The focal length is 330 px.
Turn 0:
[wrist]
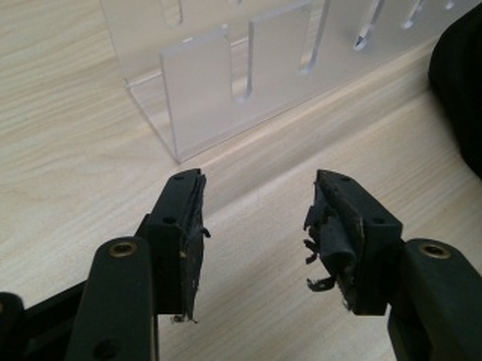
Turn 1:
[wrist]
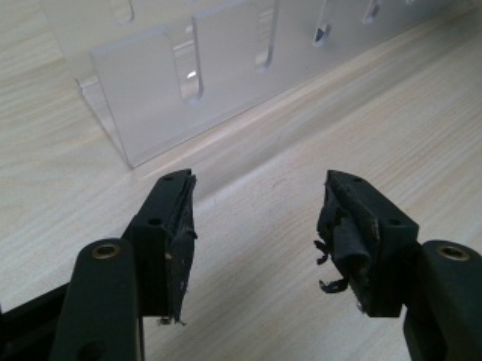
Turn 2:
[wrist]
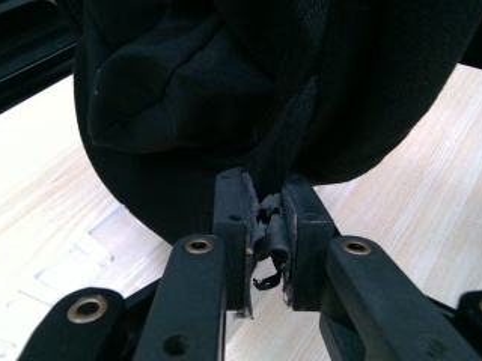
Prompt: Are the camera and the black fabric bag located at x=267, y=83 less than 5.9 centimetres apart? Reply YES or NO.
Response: NO

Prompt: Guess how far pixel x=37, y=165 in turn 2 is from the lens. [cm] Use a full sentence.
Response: The camera sees pixel x=37, y=165 in turn 2 at a depth of 34.8 centimetres.

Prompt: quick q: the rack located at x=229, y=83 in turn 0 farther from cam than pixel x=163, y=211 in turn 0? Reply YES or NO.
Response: YES

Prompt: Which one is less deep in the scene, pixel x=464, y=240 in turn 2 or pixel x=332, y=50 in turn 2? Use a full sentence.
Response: Measured from the camera, the closer of pixel x=464, y=240 in turn 2 and pixel x=332, y=50 in turn 2 is pixel x=332, y=50 in turn 2.

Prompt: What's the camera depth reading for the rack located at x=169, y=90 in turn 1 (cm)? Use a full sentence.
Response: From the lens, the rack located at x=169, y=90 in turn 1 is about 13.2 centimetres away.

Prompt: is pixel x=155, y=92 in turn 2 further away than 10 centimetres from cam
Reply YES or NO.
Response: YES

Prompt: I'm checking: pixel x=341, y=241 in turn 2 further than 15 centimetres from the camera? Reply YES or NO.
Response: NO

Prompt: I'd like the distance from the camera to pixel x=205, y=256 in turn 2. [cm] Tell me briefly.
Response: Pixel x=205, y=256 in turn 2 is at a depth of 7.0 centimetres.

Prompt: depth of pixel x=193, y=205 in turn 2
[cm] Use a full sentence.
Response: The z-distance from the camera to pixel x=193, y=205 in turn 2 is 17.8 centimetres.

